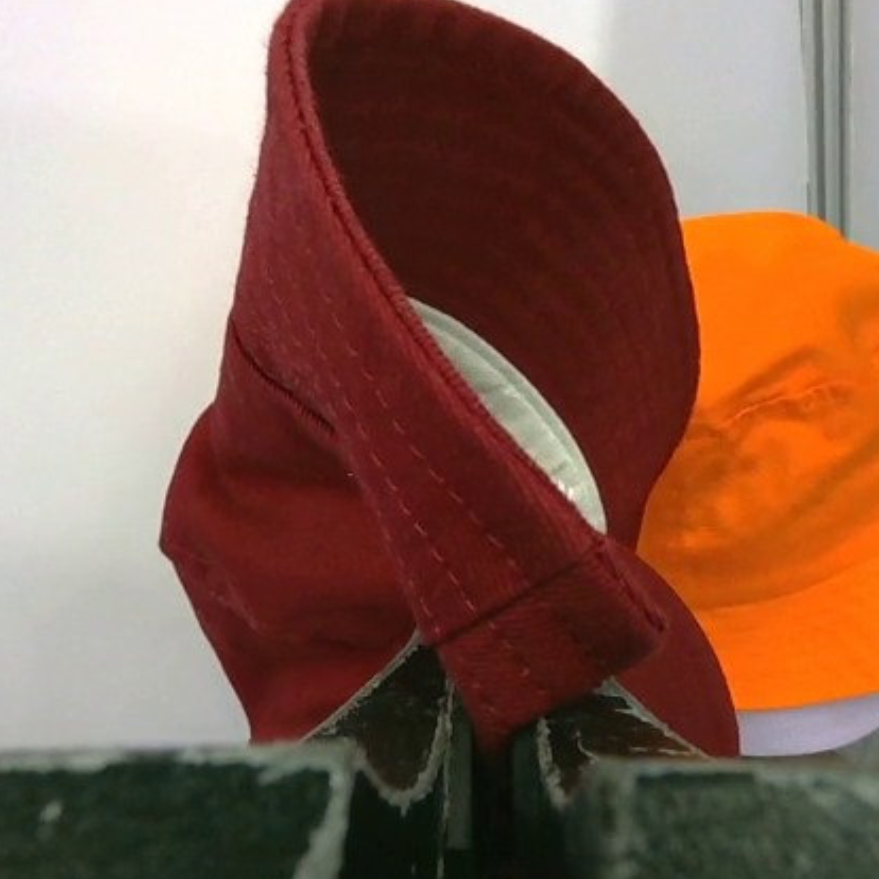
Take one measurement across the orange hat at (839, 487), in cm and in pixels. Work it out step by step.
Actual span ≈ 17.0 cm
Edge pixels: (810, 702), (873, 250)
Apparent span = √((873 - 810)² + (702 - 250)²) = 456 px
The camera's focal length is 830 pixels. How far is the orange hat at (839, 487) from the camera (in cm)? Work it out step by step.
Depth = focal length × actual span / apparent span = 830 × 17.0 / 456 = 30.9 cm
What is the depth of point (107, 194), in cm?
42.8
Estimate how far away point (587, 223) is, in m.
0.152
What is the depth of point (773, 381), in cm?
27.7
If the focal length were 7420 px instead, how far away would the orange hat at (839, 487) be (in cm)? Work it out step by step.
Depth = focal length × actual span / apparent span = 7420 × 17.0 / 456 = 276.6 cm
